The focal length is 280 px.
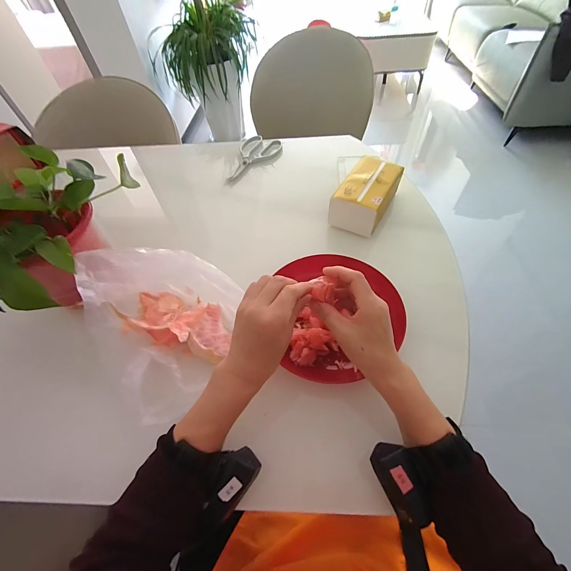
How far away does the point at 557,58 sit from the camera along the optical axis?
1.289 meters

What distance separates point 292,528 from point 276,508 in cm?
21.1

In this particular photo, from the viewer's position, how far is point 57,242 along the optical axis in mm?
351

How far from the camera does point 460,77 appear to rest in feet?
6.818

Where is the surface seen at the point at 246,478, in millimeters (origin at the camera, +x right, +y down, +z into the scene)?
(-39, 192, 277)

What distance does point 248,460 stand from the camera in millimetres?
287

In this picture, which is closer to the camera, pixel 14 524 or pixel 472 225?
pixel 14 524

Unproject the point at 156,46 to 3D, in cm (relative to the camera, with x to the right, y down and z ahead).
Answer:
(-70.6, -130.7, 151.6)

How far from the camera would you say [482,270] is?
2.139 metres

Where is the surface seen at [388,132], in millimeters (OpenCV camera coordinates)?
(894, -1330, 2416)

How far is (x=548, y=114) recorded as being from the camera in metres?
1.461

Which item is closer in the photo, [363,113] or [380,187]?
[380,187]

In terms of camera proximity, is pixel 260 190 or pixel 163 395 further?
pixel 260 190

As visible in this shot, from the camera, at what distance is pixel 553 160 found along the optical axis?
5.163ft

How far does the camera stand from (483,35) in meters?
1.768

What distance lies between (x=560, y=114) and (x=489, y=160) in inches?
16.28

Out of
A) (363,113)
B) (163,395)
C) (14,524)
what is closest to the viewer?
(163,395)

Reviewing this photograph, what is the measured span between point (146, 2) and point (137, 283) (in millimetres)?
1877

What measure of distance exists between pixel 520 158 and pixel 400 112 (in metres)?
0.971

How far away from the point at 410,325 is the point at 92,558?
0.457m

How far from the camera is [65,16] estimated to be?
136.7 cm

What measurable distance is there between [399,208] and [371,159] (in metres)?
0.115

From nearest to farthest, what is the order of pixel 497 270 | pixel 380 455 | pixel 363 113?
pixel 380 455, pixel 363 113, pixel 497 270
